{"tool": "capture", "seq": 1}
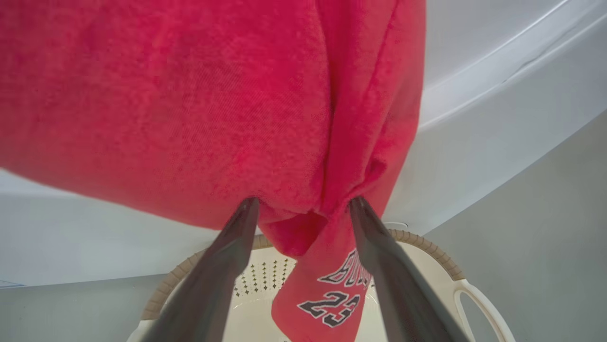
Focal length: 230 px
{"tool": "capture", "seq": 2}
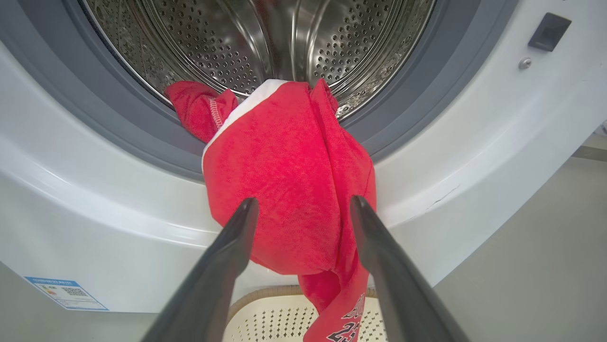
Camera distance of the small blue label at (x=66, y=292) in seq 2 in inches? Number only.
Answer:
14.0
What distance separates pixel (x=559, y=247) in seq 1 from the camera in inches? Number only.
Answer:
18.9
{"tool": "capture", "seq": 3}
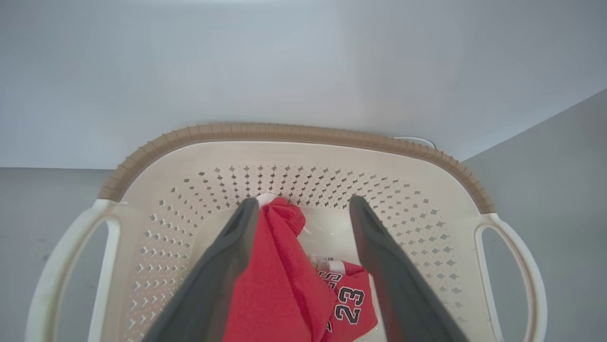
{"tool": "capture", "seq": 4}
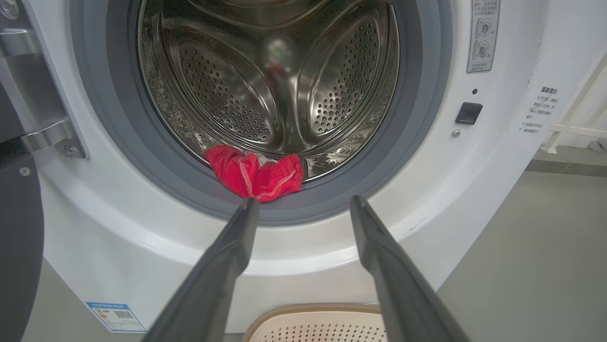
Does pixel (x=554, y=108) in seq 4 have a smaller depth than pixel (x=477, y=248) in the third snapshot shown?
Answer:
nope
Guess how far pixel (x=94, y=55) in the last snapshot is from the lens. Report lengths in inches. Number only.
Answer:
7.2
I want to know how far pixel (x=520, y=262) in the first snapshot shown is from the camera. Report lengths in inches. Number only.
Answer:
17.3
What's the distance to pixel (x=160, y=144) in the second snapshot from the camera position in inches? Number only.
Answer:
8.0
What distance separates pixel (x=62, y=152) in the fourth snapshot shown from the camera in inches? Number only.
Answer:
8.8
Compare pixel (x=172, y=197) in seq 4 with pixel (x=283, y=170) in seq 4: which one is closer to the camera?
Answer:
pixel (x=172, y=197) in seq 4
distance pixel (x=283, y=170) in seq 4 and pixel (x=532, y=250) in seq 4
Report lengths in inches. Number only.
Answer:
36.9
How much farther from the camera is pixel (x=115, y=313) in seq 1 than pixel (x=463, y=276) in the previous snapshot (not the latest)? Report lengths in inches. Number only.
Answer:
4.1
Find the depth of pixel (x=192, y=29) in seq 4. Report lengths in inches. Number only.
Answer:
18.6
